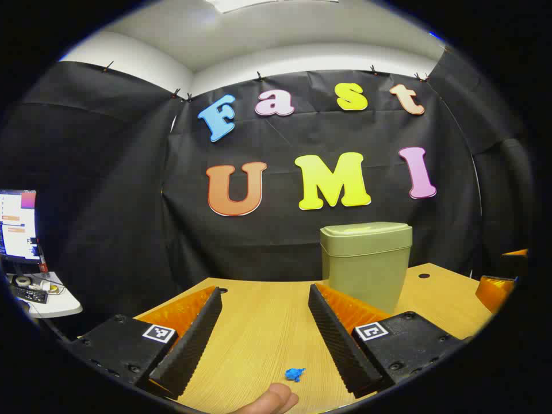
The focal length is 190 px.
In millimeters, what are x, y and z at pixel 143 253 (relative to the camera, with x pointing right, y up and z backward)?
(-600, -239, -652)

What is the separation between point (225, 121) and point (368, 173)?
0.802 metres

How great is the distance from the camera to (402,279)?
0.297m

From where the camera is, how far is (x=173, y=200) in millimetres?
818

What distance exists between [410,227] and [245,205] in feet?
2.232

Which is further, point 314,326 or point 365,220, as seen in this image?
point 365,220

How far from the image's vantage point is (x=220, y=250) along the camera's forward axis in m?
0.817

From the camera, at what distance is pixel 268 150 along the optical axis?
2.840ft

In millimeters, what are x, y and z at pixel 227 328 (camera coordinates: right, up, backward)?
(-120, -357, -365)

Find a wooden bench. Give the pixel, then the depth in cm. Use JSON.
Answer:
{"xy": [259, 322], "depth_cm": 40.5}

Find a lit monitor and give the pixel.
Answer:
(11, 224)

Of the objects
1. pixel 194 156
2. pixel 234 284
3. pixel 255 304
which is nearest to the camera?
pixel 255 304

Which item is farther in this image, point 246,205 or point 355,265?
point 246,205

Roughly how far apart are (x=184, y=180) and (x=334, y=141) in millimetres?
787

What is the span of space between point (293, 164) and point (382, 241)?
2.090 ft

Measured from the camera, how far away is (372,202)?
75.5 cm

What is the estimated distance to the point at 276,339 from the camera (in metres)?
0.322

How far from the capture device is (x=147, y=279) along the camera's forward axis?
63.5 cm

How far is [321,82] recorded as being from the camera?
87.2 centimetres

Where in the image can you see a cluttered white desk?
(54, 305)
